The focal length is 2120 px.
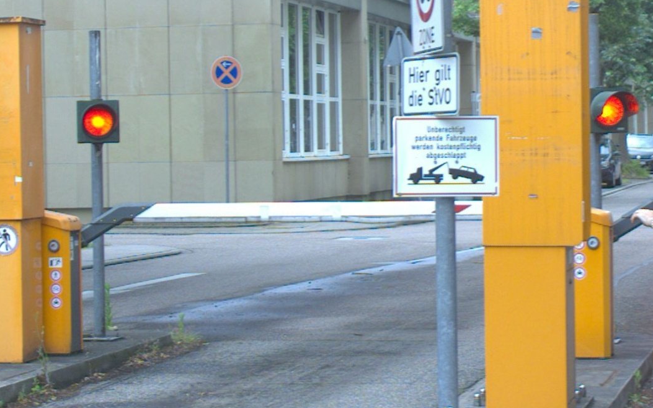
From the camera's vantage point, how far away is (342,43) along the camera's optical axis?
45.1m

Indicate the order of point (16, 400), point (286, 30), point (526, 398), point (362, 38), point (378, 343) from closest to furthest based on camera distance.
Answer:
point (526, 398), point (16, 400), point (378, 343), point (286, 30), point (362, 38)

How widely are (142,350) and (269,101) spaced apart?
25341 millimetres

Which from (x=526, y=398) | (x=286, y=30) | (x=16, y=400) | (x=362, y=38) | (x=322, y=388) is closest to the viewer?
(x=526, y=398)

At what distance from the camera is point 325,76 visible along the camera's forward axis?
4396 cm

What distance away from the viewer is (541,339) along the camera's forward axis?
9127mm

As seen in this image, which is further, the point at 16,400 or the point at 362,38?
the point at 362,38

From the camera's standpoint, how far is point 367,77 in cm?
4634

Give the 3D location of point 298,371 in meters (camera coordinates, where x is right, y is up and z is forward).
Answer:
(-0.17, -1.04, 13.32)

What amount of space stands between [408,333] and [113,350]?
8.67 feet

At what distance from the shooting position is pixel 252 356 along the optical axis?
14254mm

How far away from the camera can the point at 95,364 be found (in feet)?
42.4

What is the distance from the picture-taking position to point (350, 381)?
12708mm

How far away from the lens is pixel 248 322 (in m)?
16.8

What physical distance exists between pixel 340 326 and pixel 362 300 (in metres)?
2.64

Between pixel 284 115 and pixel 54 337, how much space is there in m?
25.9

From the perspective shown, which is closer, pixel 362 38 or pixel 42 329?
pixel 42 329

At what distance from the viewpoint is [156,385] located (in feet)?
41.9

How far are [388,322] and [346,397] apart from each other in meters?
4.67

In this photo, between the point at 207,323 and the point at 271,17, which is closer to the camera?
the point at 207,323

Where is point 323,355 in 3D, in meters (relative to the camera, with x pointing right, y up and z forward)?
(-0.02, -1.01, 14.26)

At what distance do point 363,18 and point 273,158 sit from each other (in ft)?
27.2

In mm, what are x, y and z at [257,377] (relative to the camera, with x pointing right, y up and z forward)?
(-429, -1063, 13112)
